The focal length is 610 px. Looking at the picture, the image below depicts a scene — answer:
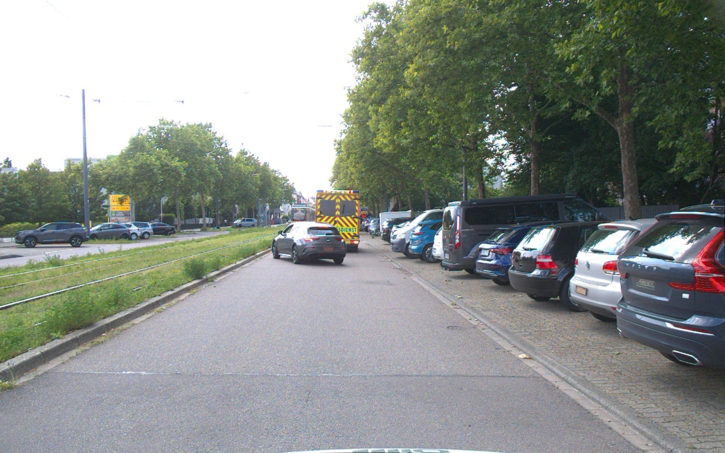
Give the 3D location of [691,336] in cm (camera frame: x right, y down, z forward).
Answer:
(266, 89, 502)

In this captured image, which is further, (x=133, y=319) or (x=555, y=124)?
(x=555, y=124)

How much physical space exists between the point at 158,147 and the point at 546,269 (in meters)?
69.2

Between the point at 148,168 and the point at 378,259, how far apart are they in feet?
121

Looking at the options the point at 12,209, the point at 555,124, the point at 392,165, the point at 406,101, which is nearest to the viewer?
the point at 406,101

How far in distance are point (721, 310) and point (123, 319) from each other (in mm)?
7544

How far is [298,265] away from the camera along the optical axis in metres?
20.5

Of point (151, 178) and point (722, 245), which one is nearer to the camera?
point (722, 245)

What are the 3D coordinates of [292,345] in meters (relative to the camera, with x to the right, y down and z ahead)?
(-0.95, 1.46, 7.61)

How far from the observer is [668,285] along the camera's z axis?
5.39 metres

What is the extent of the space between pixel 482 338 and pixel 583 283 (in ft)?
5.35

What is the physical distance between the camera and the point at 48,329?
7.59 meters

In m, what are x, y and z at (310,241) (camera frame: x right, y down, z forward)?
(-1.99, 0.63, 21.10)

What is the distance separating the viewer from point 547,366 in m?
6.76

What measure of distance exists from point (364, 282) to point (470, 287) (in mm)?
2848

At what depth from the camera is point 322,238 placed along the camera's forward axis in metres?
21.1

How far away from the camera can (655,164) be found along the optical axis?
28.8 metres

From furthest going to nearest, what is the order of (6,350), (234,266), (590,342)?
1. (234,266)
2. (590,342)
3. (6,350)

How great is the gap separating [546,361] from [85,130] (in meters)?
47.3

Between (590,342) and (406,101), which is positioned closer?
(590,342)

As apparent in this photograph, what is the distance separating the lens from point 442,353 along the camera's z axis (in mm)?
7249

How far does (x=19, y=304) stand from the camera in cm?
1092

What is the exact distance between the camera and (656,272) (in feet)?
18.1
